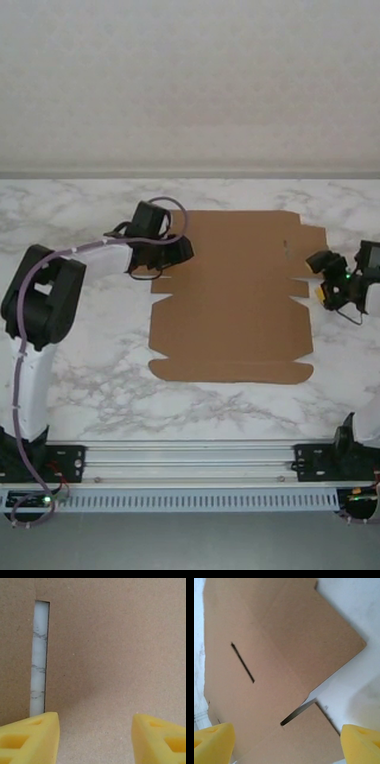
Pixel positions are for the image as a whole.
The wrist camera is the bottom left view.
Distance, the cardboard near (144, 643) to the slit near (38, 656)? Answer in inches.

2.8 in.

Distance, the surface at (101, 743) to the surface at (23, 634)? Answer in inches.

3.0 in.

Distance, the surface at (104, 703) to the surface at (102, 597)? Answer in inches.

2.4 in.

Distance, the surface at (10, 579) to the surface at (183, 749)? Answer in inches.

3.8 in.

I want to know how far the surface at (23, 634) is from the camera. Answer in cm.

8.6 cm.

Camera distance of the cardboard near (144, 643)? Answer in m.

0.129 m.

